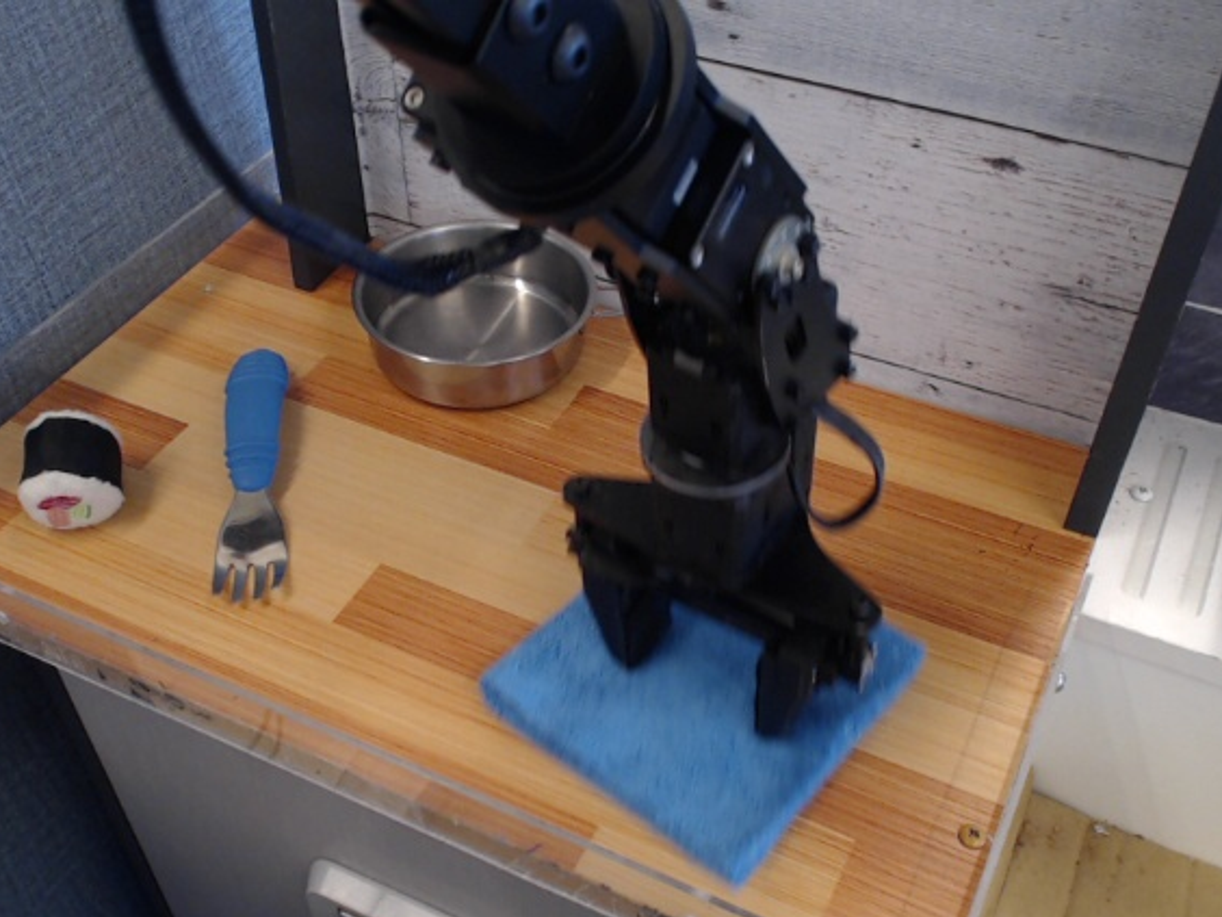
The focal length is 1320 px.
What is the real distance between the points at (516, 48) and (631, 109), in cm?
2.7
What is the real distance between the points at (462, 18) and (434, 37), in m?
0.009
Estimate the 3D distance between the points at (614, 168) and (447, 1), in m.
0.046
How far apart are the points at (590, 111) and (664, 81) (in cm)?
1.3
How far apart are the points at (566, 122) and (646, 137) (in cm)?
1.6
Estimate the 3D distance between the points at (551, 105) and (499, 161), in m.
0.021
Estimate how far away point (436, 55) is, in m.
0.195
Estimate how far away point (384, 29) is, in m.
0.200
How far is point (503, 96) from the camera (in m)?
0.197
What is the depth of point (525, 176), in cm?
22.1
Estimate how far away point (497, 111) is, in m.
0.211
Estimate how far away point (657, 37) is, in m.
0.214
